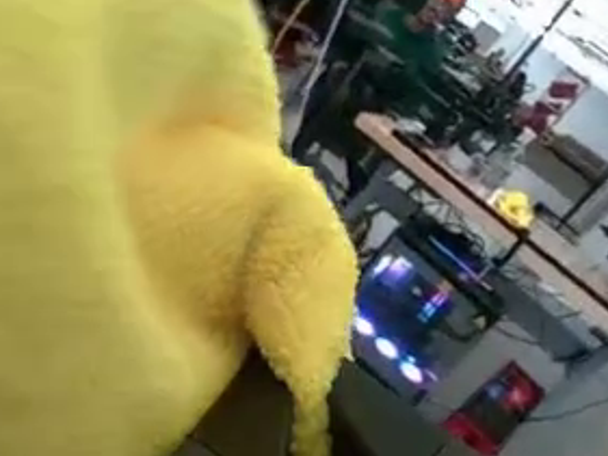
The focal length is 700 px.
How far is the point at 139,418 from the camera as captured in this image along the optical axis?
83mm

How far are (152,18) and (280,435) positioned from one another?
0.053 m

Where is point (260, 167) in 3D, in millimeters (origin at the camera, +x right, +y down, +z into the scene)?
(-6, -8, 96)

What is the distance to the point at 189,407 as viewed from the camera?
85mm

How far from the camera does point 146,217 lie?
0.289 ft

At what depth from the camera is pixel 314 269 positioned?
0.094 m

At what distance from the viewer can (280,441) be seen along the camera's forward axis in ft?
0.238

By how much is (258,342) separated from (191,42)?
4.0cm

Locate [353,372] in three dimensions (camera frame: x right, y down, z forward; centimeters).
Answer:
(0.6, 2.0, 9.5)

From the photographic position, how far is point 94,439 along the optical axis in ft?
0.271

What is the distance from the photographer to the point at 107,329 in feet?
0.268

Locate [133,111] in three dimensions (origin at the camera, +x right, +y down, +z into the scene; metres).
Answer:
(-0.022, -0.015, 0.090)

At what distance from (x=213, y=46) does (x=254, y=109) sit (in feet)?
0.035

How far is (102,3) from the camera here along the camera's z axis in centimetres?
8.2

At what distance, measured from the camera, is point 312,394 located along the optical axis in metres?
0.089

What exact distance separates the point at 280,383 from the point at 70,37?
0.160 ft

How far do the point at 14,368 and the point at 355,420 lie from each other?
41 millimetres
